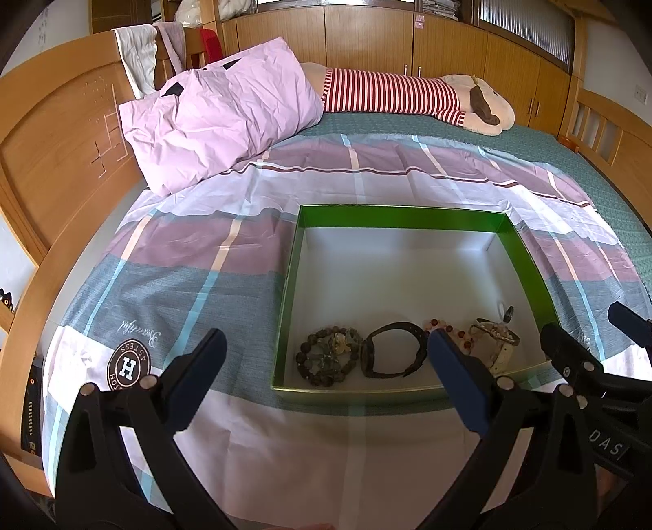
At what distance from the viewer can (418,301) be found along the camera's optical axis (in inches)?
10.93

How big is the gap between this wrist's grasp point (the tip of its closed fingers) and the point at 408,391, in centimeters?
8.4

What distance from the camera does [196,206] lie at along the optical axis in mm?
430

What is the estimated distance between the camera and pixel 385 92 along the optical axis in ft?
2.410

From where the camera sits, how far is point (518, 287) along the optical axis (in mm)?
241

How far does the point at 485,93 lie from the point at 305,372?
41.85 inches

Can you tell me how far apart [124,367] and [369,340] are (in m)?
0.301

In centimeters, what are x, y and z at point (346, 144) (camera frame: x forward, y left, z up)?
(56.4, -5.0, 27.8)

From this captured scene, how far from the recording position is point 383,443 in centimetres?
17.8

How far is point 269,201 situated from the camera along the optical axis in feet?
1.368

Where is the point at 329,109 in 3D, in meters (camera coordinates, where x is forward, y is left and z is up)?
(0.773, -0.011, 0.528)

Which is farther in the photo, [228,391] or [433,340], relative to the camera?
[228,391]

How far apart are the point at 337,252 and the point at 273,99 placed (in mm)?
470

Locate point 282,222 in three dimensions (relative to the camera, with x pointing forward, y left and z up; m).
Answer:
(0.375, 0.066, 0.056)

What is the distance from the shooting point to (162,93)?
1.419 ft

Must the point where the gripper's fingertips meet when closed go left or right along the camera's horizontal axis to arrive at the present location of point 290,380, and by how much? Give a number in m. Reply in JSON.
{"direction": "left", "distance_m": 0.032}

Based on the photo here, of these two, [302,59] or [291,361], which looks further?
[302,59]

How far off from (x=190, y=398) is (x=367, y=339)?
0.177 meters

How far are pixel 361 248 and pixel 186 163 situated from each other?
0.409m

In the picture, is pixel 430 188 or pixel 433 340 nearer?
pixel 433 340

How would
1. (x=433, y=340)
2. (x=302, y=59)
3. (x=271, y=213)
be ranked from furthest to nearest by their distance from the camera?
(x=302, y=59) → (x=271, y=213) → (x=433, y=340)

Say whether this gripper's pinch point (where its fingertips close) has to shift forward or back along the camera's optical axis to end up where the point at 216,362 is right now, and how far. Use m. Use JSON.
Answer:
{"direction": "back", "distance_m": 0.038}

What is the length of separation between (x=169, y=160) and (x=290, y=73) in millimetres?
404

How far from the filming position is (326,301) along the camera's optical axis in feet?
0.933

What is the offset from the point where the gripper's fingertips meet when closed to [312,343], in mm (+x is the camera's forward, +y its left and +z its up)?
(113, 13, -50)

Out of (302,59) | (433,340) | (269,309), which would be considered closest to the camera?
(433,340)

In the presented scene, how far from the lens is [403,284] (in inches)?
11.58
